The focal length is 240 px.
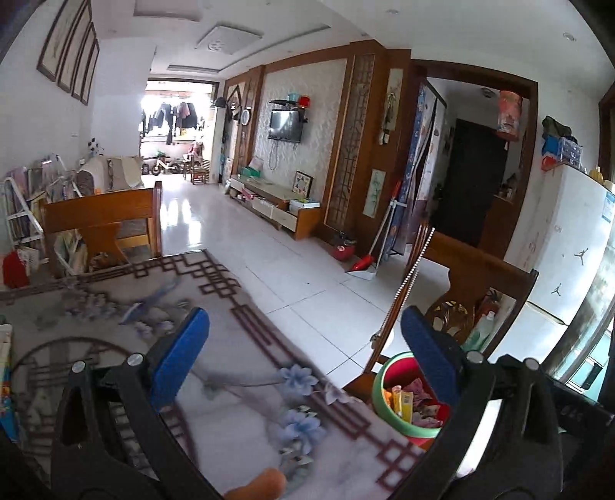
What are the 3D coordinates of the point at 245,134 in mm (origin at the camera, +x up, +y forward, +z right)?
(1910, 3825, -1083)

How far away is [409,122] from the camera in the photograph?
1.944 m

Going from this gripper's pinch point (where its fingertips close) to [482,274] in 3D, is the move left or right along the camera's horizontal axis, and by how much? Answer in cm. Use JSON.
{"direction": "right", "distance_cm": 49.8}

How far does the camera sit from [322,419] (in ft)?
0.910

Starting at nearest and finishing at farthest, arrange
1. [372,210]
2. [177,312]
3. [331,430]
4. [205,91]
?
[331,430]
[177,312]
[372,210]
[205,91]

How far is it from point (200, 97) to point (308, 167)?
3530 mm

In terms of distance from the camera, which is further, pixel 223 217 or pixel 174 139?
pixel 174 139

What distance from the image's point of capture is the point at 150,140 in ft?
12.905

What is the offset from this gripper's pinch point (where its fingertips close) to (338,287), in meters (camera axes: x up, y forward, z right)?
(-0.352, 1.841, 0.275)

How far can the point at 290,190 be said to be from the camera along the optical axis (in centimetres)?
319.7

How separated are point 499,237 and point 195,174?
5.287 meters

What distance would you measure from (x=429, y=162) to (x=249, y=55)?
10.454 feet

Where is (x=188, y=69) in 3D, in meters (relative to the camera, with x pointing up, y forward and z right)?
(3.288, 3.201, -2.235)

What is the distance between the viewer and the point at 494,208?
7.402 ft

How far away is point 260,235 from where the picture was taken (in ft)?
8.766

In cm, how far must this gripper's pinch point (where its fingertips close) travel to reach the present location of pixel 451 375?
8.6

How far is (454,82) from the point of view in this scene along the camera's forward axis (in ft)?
7.404

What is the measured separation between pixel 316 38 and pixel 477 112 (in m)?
2.695

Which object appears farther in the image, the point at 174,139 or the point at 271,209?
the point at 174,139

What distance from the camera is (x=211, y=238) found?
2.404 meters

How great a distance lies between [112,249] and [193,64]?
441.2 centimetres

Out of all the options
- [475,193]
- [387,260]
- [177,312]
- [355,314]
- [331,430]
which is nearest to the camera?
[331,430]

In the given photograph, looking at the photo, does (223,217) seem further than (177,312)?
Yes

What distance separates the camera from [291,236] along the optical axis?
2.811m

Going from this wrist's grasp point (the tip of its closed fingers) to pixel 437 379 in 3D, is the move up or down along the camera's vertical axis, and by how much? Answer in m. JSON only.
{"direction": "down", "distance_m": 0.019}

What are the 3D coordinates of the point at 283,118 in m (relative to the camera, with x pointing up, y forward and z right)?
(1.745, 3.025, -0.320)

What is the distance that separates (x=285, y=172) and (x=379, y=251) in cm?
179.0
